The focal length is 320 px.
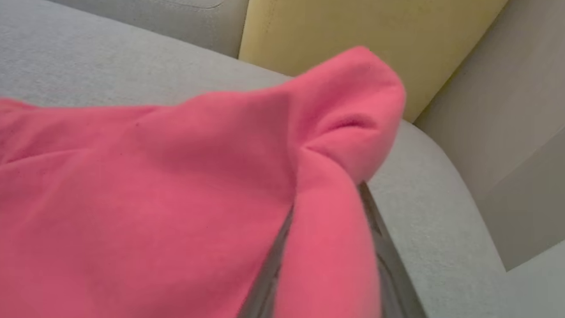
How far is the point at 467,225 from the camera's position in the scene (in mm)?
284

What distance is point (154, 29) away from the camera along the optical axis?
0.459 meters

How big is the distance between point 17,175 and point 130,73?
0.144 metres

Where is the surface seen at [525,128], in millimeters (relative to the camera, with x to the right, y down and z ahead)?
(290, -38, 337)

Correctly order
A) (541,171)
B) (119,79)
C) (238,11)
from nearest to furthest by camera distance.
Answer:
(119,79) < (541,171) < (238,11)

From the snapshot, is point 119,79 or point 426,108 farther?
point 426,108

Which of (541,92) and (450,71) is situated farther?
(450,71)

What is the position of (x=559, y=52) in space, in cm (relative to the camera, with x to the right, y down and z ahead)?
(31.3, -12.3, 31.2)

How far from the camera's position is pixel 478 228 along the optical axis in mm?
291

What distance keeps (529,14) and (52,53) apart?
502mm

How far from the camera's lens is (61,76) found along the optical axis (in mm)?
233

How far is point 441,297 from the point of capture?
0.211 m

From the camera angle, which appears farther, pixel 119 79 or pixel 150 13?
pixel 150 13

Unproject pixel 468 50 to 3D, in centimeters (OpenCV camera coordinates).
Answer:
(26.0, -15.3, 41.0)

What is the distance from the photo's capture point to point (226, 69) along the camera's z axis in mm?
318

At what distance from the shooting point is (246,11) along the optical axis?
0.549 metres

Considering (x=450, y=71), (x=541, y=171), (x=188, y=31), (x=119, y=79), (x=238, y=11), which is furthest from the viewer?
(x=238, y=11)

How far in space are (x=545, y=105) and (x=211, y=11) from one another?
1.513 ft

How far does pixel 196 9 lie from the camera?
46.9 centimetres

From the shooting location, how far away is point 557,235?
32.0 centimetres

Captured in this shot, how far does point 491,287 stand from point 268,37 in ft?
1.256

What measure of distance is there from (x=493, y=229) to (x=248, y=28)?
447 millimetres

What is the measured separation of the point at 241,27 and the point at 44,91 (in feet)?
1.203
